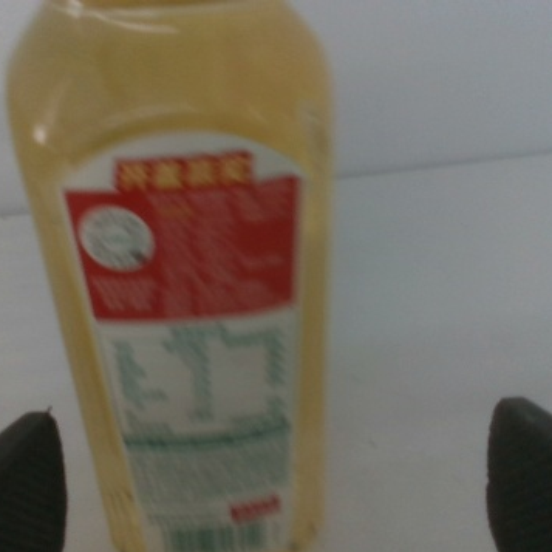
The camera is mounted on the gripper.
Question: Give the straight-line distance between the juice bottle at (189,279) and the tool tip.
Answer: 3.6 cm away.

